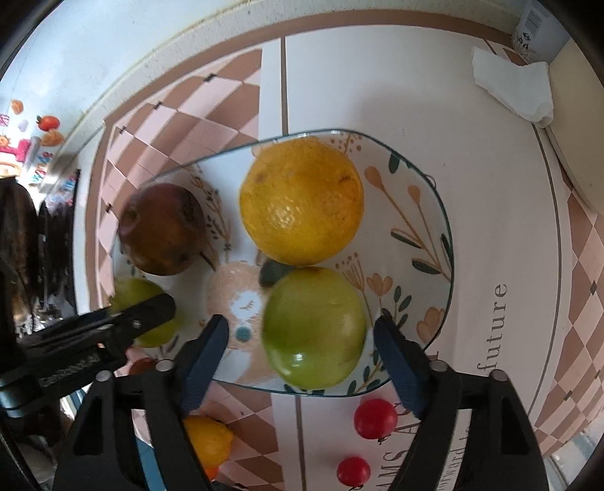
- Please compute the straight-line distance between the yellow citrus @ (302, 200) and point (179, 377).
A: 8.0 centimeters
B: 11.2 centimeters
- A
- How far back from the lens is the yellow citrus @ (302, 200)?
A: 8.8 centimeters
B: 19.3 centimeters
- A
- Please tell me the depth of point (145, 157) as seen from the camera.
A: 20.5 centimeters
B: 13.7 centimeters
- A
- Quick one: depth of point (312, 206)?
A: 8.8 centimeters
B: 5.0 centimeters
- A
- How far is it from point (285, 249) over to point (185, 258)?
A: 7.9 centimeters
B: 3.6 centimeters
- A
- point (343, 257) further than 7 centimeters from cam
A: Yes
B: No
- A
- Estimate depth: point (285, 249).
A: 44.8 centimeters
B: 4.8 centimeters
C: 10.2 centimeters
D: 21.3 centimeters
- C
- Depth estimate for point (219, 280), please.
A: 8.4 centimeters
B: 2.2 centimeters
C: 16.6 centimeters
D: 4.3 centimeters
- C
